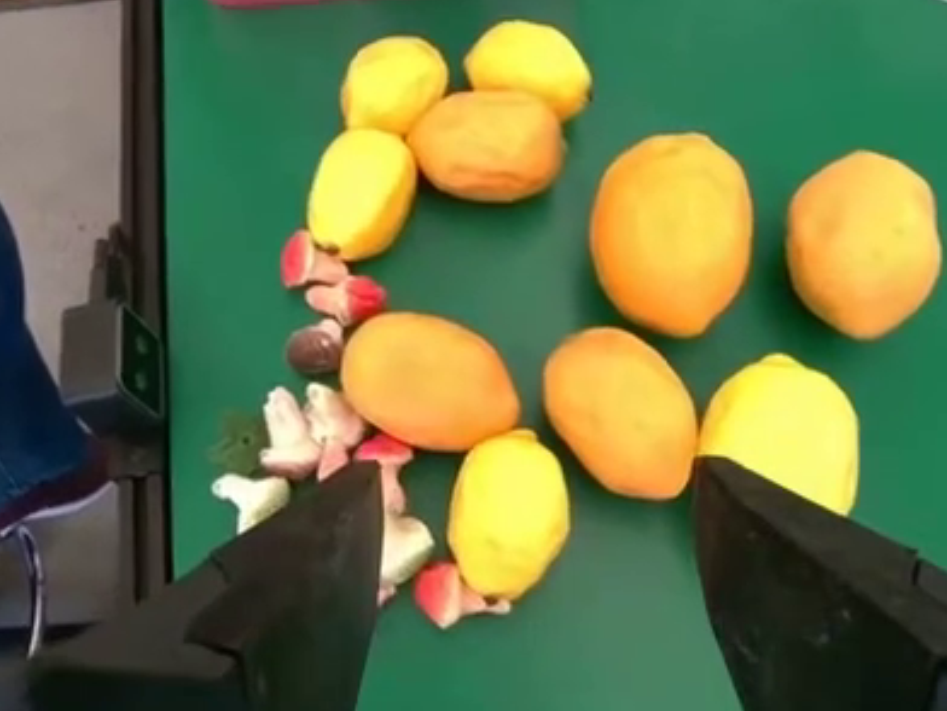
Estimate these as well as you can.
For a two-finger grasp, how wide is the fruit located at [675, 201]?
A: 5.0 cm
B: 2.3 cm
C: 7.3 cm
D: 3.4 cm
C
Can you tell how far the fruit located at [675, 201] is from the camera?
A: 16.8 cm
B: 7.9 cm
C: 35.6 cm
C
